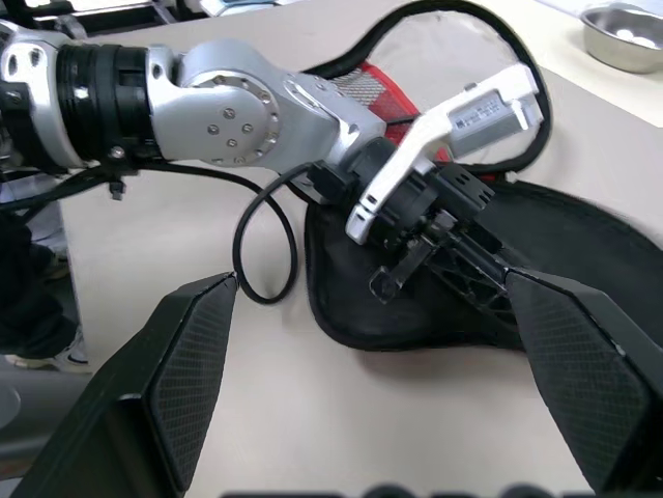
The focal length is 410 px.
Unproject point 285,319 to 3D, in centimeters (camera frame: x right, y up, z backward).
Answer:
(-2.9, -4.9, -28.6)

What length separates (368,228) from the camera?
21.8 centimetres

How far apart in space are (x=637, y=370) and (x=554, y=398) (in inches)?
0.99

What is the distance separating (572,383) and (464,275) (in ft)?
0.453

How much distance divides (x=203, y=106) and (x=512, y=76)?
144 mm

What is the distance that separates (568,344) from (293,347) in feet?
0.698

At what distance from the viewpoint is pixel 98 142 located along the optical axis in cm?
19.5

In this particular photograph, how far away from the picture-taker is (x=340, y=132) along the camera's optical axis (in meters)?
0.227

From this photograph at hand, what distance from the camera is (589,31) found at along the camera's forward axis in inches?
24.56

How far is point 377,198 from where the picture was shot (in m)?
0.204

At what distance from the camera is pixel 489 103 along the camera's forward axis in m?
0.189

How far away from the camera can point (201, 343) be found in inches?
3.11

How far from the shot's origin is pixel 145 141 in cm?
20.3

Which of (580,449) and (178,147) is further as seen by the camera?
(178,147)

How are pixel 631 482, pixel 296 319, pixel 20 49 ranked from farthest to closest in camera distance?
1. pixel 296 319
2. pixel 20 49
3. pixel 631 482

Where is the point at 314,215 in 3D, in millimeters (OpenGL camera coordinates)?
(-9, 25, -298)

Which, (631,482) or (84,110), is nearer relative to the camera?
(631,482)

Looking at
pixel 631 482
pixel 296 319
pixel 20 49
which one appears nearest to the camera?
pixel 631 482

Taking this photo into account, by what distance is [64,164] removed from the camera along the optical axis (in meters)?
0.195

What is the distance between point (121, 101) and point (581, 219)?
34.7 centimetres

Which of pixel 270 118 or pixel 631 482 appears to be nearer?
pixel 631 482

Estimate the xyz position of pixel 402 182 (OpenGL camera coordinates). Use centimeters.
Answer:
(3.8, 3.3, -20.4)

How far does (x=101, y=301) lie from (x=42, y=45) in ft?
0.592
